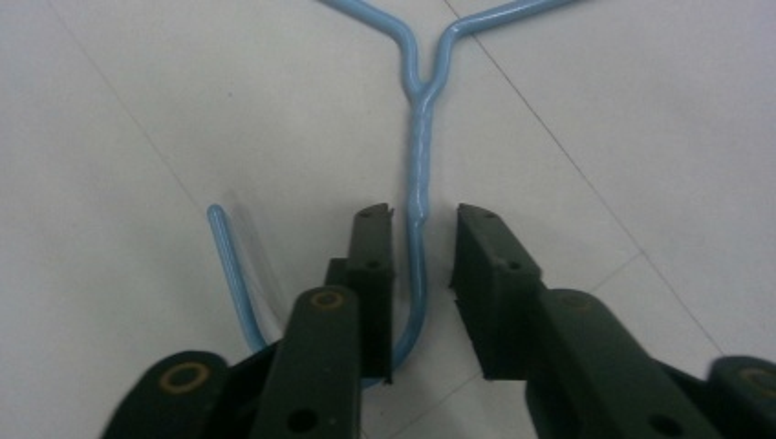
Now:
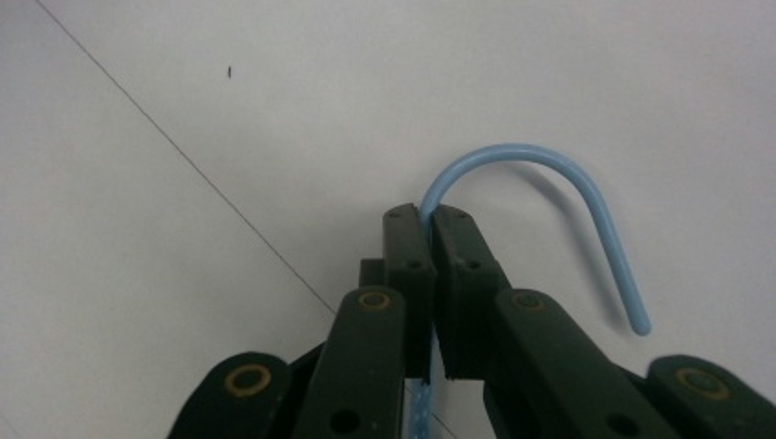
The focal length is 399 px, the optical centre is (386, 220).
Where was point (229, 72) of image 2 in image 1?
out of view
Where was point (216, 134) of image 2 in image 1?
out of view
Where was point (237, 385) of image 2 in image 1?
on the gripper
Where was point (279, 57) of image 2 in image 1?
out of view
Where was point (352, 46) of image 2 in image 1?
out of view
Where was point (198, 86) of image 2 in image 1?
out of view
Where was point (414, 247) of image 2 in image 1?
on the gripper
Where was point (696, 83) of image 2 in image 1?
out of view
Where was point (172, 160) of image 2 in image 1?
out of view
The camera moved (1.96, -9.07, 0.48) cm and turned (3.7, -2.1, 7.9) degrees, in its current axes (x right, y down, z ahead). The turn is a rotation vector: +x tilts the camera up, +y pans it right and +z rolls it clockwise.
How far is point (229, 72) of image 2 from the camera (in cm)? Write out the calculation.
Same point in image 1: out of view, so can't triangulate
Depth by eye: about 12.0 cm
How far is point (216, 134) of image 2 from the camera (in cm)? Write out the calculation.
Same point in image 1: out of view, so can't triangulate
Depth by eye: about 11.8 cm
